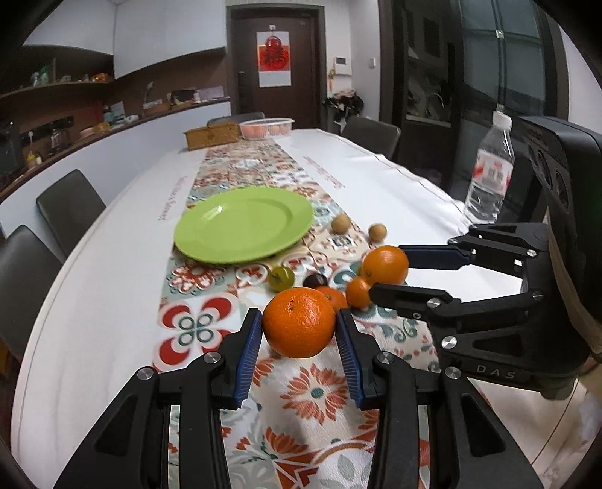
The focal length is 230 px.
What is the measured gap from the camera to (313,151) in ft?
2.426

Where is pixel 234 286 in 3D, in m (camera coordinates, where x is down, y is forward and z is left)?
(0.036, 0.260, 0.074)

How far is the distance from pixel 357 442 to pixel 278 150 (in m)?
0.814

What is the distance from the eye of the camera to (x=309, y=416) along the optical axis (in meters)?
0.148

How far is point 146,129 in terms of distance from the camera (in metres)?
1.441

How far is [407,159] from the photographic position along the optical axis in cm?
199.3

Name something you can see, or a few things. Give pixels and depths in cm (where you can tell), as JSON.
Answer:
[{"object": "empty green plate", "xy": [245, 223], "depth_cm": 35.9}, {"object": "wooden box", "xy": [213, 136], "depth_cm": 91.6}, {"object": "water bottle", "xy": [489, 177]}]

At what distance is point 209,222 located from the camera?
0.367 metres

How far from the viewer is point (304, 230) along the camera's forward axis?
0.312 m

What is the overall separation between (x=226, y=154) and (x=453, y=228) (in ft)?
2.529

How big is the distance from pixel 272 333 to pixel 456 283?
0.258m

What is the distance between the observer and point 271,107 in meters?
2.061

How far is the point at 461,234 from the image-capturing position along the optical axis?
0.322 metres

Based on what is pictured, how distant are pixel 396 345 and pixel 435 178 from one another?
2398 millimetres

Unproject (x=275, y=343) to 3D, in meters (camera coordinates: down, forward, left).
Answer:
(0.044, 0.111, 0.012)

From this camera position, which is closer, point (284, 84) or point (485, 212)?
point (485, 212)

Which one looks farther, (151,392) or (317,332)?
(317,332)

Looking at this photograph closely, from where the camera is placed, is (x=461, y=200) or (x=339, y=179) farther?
(x=461, y=200)
